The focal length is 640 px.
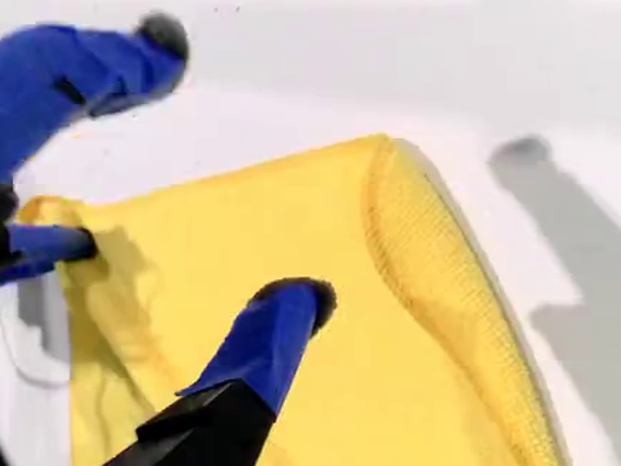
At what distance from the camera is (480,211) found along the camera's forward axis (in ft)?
0.66

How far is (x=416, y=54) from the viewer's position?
21.0 cm

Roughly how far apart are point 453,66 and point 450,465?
135 mm

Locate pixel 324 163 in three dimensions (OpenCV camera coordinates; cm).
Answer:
(0.5, -2.6, 24.3)

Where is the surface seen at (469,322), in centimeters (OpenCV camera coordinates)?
(5.1, 2.9, 20.5)

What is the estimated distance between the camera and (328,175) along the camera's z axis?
0.24 meters

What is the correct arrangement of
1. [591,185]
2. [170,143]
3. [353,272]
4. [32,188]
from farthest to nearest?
1. [32,188]
2. [170,143]
3. [353,272]
4. [591,185]

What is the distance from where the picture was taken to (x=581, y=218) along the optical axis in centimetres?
17.7

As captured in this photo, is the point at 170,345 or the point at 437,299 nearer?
the point at 437,299

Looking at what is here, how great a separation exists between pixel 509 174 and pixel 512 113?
0.72 inches

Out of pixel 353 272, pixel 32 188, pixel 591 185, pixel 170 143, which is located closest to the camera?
pixel 591 185

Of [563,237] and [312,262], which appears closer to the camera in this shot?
[563,237]

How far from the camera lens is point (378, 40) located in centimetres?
22.1

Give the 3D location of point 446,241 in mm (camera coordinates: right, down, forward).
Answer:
(44, 3, 207)

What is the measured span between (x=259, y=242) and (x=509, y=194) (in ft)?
0.39

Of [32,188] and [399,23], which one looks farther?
[32,188]

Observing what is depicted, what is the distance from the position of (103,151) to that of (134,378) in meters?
0.13

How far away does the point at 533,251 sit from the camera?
0.617 feet

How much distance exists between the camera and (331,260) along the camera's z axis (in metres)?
0.25

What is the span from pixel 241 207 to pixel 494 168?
12.3cm

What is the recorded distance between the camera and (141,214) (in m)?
0.34

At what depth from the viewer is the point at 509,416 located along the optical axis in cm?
20.1

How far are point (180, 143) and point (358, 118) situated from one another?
11.2 centimetres
